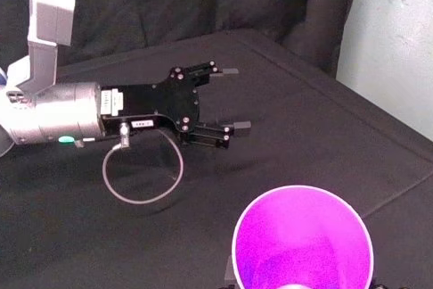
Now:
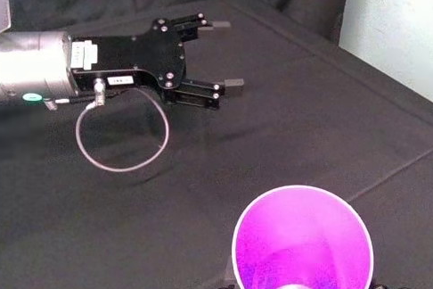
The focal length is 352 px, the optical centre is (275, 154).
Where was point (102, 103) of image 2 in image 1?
[126, 145]
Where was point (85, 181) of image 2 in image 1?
[107, 210]
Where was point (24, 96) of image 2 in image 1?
[59, 139]
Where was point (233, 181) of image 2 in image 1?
[240, 211]
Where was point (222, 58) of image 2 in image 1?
[228, 92]
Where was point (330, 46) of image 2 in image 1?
[329, 80]
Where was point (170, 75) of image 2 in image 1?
[186, 119]
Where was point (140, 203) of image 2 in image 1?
[156, 231]
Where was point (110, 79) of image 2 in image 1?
[133, 123]
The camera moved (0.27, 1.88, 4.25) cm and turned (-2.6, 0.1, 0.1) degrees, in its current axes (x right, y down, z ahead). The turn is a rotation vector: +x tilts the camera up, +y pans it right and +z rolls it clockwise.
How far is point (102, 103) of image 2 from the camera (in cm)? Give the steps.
In image 1: (126, 145)
Lens distortion: small
With the camera's turn undone = (126, 145) rotated by (2.6, -0.1, -0.1) degrees = (125, 129)
Disparity in y = 129 − 103 = 26 px
Pixels from centre = 129 − 154 = -25 px
Depth = (focal length × move down − pixels from centre × move ahead) / disparity = (352 × 1.88 − (-25) × 4.25) / 26 = (661.76 − (-106.25)) / 26 = 768.01 / 26 = 29.5 cm
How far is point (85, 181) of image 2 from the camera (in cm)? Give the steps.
In image 1: (107, 210)
Lens distortion: small
With the camera's turn undone = (107, 210) rotated by (2.6, -0.1, -0.1) degrees = (107, 194)
Disparity in x = 107 − 85 = 22 px
Pixels from centre = 107 − 275 = -168 px
Depth = (focal length × move right − pixels from centre × move ahead) / disparity = (352 × 0.27 − (-168) × 4.25) / 22 = (95.04 − (-714)) / 22 = 809.04 / 22 = 36.8 cm
